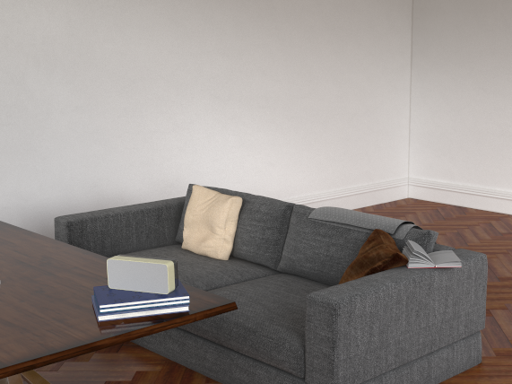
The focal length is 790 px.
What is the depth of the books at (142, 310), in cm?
316.7
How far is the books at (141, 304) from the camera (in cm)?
317.6
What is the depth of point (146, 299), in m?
3.163
